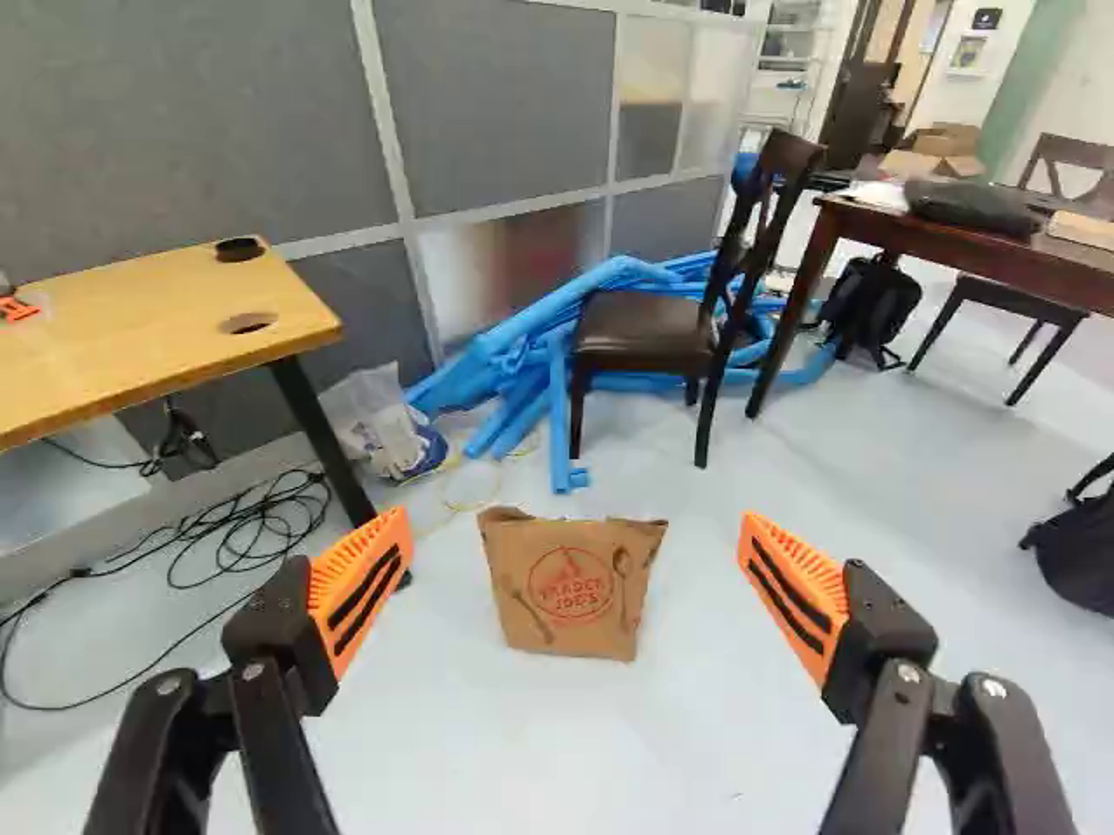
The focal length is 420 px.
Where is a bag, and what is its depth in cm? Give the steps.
Position in the image: (573, 587)
Edges: (490, 578), (646, 590)
Apparent size = sqrt((646 - 490)**2 + (590 - 578)**2) = 156 px
Actual size ~ 33.0 cm
Depth = focal length * actual size / apparent size = 420 * 33.0 / 156 = 88.8 cm
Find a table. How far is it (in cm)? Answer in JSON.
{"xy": [159, 340], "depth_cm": 58.6}
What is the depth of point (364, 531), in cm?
15.8
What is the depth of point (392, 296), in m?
1.293
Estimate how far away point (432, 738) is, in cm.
82.7
